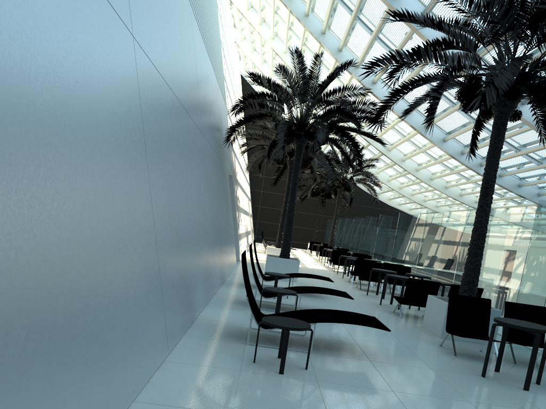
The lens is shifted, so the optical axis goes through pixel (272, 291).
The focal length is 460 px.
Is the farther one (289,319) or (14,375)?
(289,319)

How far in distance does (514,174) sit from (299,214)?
21.2m

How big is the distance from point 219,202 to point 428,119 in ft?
20.3

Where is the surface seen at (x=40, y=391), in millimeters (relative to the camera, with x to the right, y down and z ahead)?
(-1154, 502, 2311)

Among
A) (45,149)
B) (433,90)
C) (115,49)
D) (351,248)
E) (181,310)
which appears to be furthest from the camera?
(351,248)

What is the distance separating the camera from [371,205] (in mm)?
38481

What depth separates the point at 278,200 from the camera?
126 ft

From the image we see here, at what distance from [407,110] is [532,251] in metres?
4.22

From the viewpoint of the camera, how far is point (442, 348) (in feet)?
24.5

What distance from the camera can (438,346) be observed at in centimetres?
755

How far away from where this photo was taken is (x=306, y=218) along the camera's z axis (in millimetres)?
38559

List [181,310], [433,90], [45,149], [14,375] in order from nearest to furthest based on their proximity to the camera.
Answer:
[14,375] < [45,149] < [181,310] < [433,90]

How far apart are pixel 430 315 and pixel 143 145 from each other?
6.39 metres

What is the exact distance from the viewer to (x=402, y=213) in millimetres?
16421

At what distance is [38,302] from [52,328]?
0.19 m

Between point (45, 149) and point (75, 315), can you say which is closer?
point (45, 149)

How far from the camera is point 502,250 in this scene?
9998 millimetres

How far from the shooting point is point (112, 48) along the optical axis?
12.9ft

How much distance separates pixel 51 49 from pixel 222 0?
2095cm

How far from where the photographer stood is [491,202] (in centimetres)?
852

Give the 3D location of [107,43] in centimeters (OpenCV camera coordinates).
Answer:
(-135, -202, 380)

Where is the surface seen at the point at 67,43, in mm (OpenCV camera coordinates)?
(-1319, -1591, 2991)

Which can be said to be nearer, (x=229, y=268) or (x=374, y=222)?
(x=229, y=268)
